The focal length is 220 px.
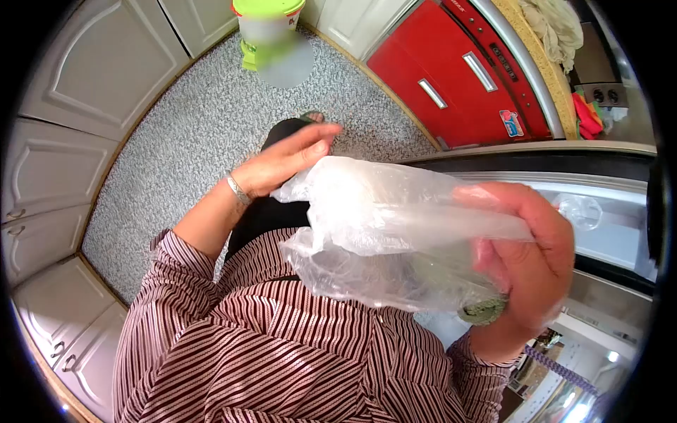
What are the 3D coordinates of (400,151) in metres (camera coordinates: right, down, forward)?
(0.321, -0.293, 0.968)

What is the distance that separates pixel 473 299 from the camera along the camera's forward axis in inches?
4.87

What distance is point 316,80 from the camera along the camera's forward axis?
32.81 inches

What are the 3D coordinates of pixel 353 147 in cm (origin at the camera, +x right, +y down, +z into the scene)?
(8.9, -28.5, 91.6)

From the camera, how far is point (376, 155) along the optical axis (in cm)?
93.9

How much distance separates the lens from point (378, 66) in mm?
759

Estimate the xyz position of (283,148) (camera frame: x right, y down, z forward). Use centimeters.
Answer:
(-6.6, -8.6, 27.5)

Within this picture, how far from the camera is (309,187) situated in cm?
26.8

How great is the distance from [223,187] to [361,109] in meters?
0.821

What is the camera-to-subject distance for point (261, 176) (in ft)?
0.864

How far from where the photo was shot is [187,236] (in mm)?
248

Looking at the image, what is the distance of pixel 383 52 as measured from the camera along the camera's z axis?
66.6cm

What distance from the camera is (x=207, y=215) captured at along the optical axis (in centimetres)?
25.6
